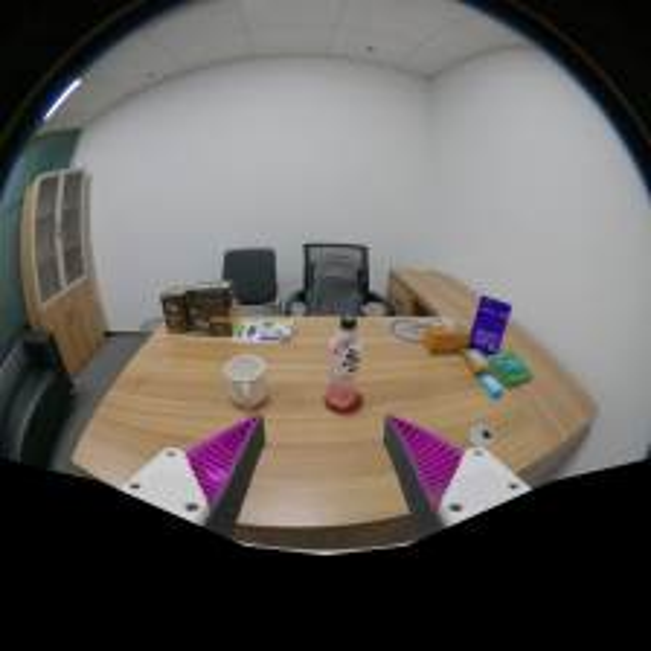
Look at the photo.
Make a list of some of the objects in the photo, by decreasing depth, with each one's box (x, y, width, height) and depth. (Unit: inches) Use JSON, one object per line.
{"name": "black mesh office chair", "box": [221, 247, 61, 67], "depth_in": 65.0}
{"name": "black mesh office chair", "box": [285, 244, 110, 73], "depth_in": 59.2}
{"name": "wooden cabinet", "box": [387, 270, 49, 47], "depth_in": 57.0}
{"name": "dark brown box", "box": [189, 302, 49, 35], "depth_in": 30.2}
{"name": "dark brown box", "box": [189, 282, 46, 35], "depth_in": 28.7}
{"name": "dark brown box", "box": [160, 285, 32, 49], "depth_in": 28.6}
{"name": "orange cardboard box", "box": [421, 326, 50, 29], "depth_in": 28.6}
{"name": "purple pouch", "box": [468, 296, 44, 59], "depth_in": 28.2}
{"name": "green packet", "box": [488, 352, 44, 35], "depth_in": 24.7}
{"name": "blue small box", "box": [480, 375, 23, 23], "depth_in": 23.3}
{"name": "white mug", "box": [224, 355, 43, 55], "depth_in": 22.3}
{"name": "red round coaster", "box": [323, 392, 40, 24], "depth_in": 21.7}
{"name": "clear plastic bottle", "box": [326, 314, 37, 99], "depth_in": 18.3}

